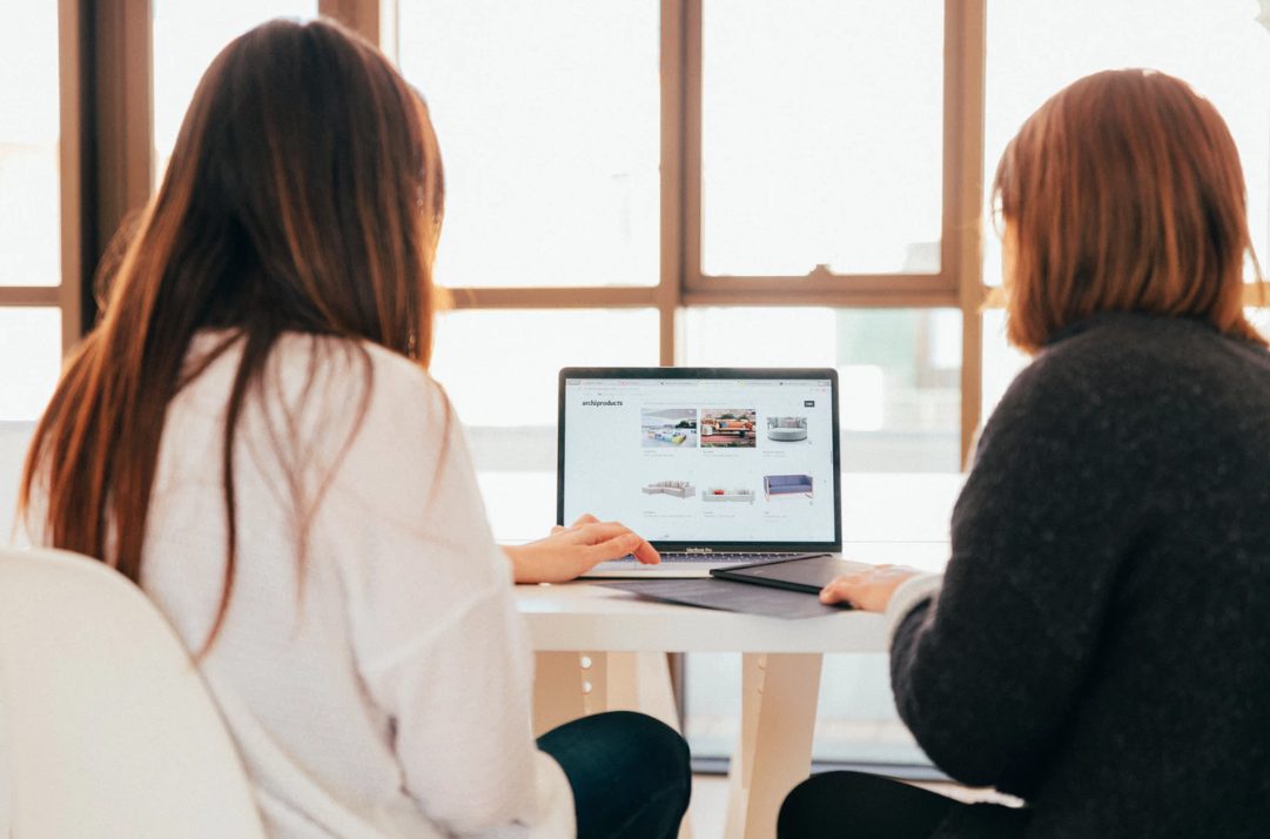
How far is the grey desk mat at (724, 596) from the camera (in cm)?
131.8
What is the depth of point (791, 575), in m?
1.434
